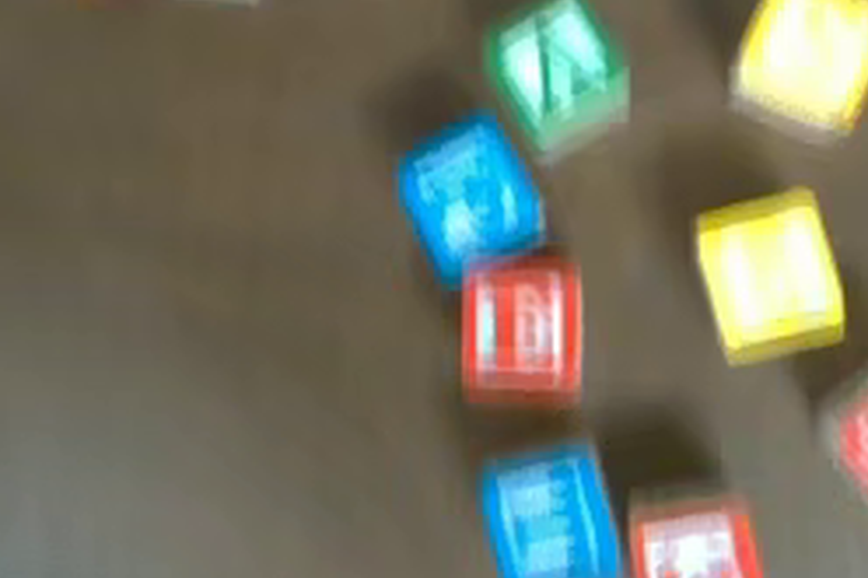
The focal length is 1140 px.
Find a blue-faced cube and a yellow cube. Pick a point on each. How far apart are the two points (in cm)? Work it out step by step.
Blue-faced cube: at (544, 499), depth ≈ 29.4 cm
Yellow cube: at (761, 243), depth ≈ 29.1 cm
Difference across the image ≈ 8.7 cm
Depth difference = 29.4 - 29.1 = 0.3 cm
Straight-line distance = √(difference across the image² + depth difference²) = √(8.7² + 0.3²) = 8.7 cm
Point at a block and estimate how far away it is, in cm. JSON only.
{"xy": [817, 43], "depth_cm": 29.4}
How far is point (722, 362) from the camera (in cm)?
31.7
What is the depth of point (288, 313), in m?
0.34
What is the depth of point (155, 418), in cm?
34.9
